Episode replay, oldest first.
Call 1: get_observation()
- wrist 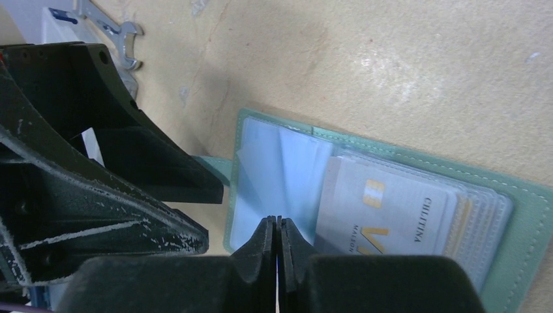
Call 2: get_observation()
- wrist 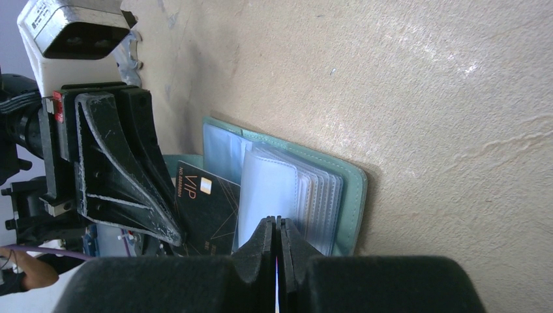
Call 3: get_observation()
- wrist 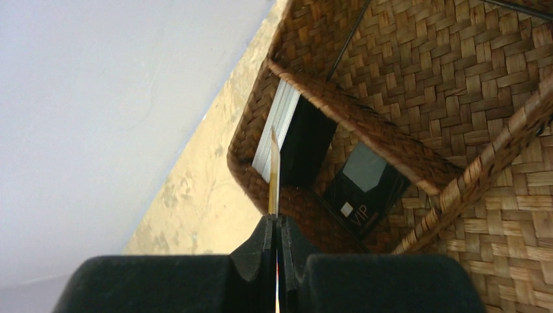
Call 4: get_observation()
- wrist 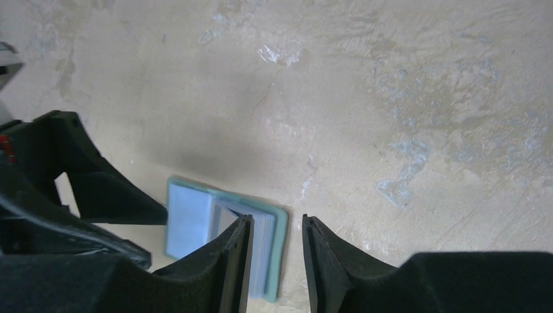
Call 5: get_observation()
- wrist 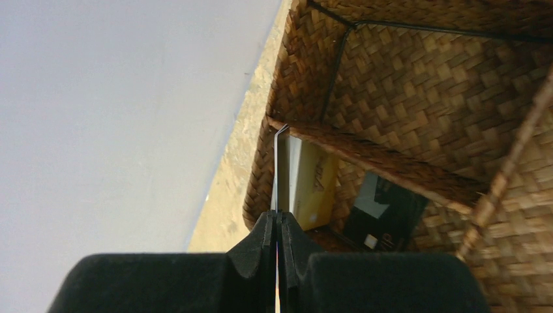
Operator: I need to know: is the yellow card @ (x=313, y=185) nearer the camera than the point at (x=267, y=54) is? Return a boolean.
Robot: true
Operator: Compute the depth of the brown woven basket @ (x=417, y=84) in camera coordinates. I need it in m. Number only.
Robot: 0.211
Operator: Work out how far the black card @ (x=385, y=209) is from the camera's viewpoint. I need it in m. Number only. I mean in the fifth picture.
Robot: 0.233
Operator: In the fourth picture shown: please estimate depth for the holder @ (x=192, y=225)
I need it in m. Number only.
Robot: 0.332
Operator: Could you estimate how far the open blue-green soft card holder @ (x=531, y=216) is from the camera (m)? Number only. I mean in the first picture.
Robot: 0.100
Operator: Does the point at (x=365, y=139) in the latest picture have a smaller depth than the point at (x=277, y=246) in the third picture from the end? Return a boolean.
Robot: false
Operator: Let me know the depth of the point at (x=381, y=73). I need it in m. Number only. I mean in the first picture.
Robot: 0.130
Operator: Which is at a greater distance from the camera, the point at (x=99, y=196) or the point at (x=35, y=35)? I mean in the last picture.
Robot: point at (x=99, y=196)
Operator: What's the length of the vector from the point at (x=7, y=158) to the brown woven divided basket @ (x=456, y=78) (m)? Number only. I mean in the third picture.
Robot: 0.521
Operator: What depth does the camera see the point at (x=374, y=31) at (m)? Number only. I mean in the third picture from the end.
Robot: 0.232
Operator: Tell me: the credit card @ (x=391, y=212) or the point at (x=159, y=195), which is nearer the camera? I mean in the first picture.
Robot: credit card @ (x=391, y=212)
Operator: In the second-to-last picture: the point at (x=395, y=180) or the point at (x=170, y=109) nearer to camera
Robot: point at (x=395, y=180)
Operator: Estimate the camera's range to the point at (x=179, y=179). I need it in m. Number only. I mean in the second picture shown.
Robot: 0.206
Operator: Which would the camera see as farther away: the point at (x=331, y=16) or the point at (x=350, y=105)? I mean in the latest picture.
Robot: point at (x=350, y=105)
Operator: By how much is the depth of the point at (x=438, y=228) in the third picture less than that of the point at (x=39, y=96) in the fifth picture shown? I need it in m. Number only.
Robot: 0.098
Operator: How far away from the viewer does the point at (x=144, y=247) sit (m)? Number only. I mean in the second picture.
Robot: 0.425
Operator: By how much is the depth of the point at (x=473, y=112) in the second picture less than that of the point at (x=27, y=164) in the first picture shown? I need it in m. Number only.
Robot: 0.022
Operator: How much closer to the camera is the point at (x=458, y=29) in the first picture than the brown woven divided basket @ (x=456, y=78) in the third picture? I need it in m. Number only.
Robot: 0.079
